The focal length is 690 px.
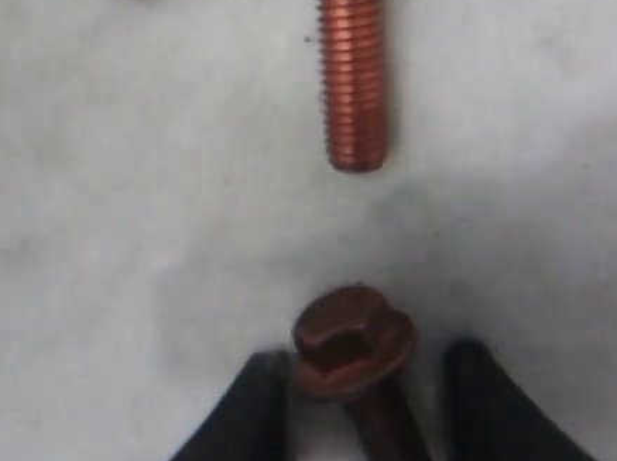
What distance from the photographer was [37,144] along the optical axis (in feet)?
0.374

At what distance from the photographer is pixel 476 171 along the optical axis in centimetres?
10.4

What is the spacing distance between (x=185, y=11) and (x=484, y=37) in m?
0.045

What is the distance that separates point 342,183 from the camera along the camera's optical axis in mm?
108

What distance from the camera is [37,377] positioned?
0.127 meters

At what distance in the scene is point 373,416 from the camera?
4.28 inches

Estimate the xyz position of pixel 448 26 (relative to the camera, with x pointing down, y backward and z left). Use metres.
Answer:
(-0.030, -0.098, -0.020)

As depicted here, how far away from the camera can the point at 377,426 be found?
109mm

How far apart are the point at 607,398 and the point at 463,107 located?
0.173ft

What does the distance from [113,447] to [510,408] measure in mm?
72

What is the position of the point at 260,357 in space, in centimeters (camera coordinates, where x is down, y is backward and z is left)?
(2.0, -11.2, 0.7)

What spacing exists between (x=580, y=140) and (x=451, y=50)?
0.077 ft

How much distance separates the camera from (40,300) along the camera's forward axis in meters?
0.122

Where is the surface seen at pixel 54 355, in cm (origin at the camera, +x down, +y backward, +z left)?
(2.1, -12.5, 4.3)

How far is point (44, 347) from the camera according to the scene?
125 mm

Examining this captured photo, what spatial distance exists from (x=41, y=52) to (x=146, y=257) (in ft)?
0.117

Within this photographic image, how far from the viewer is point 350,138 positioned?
9.8 centimetres

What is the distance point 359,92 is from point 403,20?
1.3 centimetres
